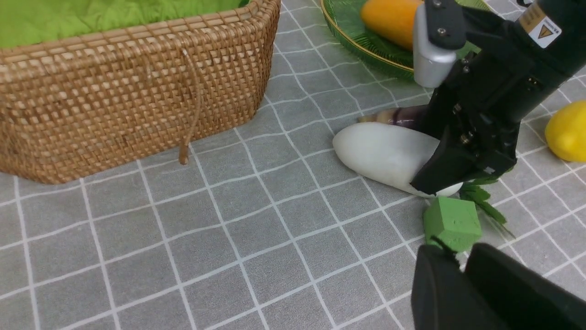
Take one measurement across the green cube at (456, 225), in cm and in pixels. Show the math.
Physical size ≈ 5.3 cm
Edge pixels: (423, 221), (481, 229)
Size in pixels = √((481 - 423)² + (229 - 221)²) = 59 px
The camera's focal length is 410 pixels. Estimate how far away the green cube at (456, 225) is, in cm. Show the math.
Depth = focal length × physical size / size in pixels = 410 × 5.3 / 59 = 36.8 cm
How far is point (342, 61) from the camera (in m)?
0.534
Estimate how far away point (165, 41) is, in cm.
30.6
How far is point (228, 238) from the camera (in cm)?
35.1
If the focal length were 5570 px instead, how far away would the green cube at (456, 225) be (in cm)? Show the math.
Depth = focal length × physical size / size in pixels = 5570 × 5.3 / 59 = 500.4 cm
